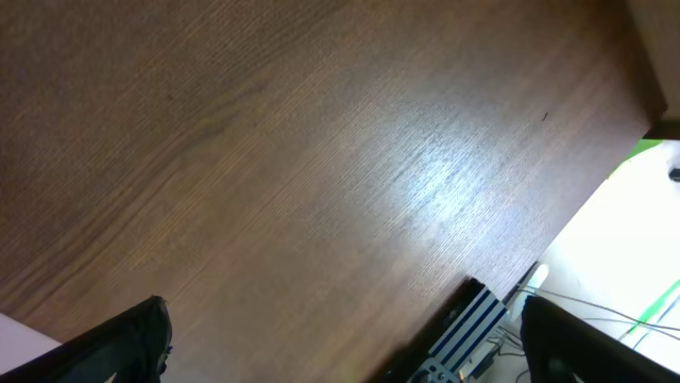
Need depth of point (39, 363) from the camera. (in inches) around 2.4 inches
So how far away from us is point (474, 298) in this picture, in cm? around 41.1 centimeters
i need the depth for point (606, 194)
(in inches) around 19.5 inches
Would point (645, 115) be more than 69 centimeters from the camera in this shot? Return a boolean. false
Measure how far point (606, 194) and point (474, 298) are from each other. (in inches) around 10.7 inches
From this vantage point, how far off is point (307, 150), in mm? around 325 millimeters
